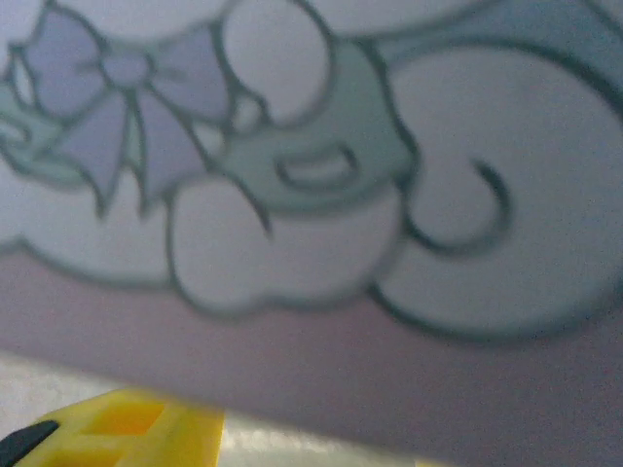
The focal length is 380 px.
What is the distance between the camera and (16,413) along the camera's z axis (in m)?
0.126

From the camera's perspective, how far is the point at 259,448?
11.0 centimetres

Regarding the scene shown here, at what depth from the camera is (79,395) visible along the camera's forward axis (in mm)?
121
